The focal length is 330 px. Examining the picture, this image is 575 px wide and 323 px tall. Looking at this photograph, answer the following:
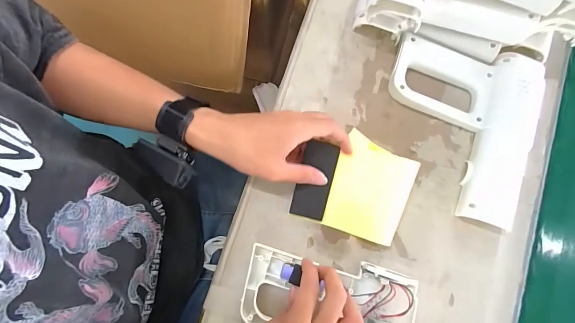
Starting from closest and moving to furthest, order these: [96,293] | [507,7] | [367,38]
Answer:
[96,293] → [507,7] → [367,38]

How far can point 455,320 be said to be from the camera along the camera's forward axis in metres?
0.368

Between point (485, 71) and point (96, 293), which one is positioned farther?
point (485, 71)

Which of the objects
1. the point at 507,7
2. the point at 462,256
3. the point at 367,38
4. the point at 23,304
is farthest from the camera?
the point at 367,38

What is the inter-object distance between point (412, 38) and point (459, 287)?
29.9cm

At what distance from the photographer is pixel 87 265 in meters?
0.315

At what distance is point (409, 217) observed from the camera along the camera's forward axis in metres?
0.392

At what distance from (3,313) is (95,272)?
0.093m

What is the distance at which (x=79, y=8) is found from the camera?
38.4cm

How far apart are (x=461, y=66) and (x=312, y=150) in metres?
0.215

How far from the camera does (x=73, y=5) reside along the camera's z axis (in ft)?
1.252

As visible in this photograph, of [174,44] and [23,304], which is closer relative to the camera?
[23,304]

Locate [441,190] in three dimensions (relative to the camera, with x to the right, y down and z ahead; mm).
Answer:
(187, 35, 395)

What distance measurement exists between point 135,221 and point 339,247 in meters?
0.245

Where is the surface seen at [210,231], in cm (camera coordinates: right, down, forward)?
(-12.8, 11.7, 54.3)

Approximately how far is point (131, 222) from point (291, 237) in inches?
7.51

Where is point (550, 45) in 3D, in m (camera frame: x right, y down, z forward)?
(0.317, -0.139, 0.393)

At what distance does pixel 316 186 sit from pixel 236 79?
190 mm

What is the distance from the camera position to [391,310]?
0.344 metres

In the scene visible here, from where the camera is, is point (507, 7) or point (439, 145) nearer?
point (507, 7)

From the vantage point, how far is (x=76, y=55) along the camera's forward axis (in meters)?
0.343

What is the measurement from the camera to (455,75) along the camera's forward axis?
40.5cm

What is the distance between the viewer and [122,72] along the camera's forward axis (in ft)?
1.162
